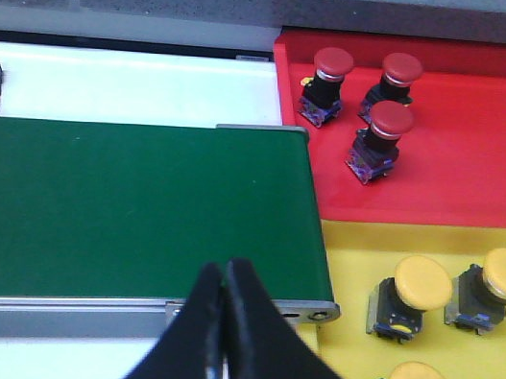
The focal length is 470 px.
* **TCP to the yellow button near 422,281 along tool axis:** 16.9 cm
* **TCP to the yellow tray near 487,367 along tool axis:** 18.5 cm
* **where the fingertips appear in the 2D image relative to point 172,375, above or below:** above
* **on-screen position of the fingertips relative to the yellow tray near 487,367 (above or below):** above
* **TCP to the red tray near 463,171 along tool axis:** 34.6 cm
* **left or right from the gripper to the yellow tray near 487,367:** right
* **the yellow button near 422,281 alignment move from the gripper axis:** 12.7 cm right / 10.7 cm down
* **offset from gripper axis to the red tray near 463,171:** 23.3 cm right / 9.7 cm down
